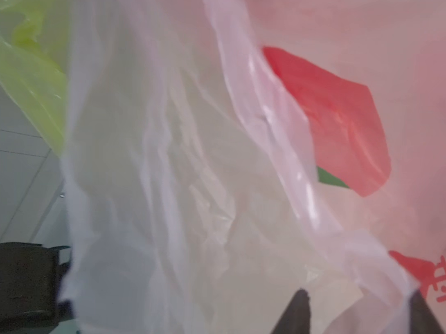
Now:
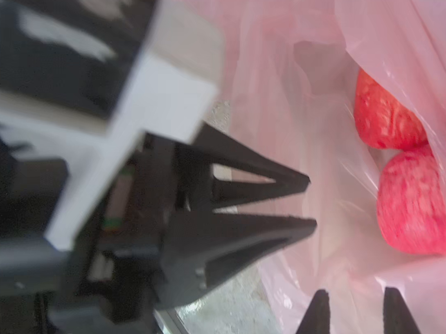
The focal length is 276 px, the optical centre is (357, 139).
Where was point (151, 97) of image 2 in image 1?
moved
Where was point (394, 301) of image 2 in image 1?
on the gripper
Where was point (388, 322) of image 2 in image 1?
on the gripper
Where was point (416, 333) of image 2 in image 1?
on the gripper
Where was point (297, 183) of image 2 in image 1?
moved
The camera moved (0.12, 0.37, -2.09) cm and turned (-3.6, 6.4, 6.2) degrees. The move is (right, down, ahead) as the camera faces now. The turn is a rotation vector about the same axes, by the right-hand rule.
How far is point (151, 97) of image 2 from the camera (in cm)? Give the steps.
Match in image 1: it moved, so can't triangulate
Depth by eye ≈ 8.7 cm
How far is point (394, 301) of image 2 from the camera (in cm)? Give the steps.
Match in image 1: it moves with the camera, so can't triangulate
Depth by eye ≈ 8.4 cm
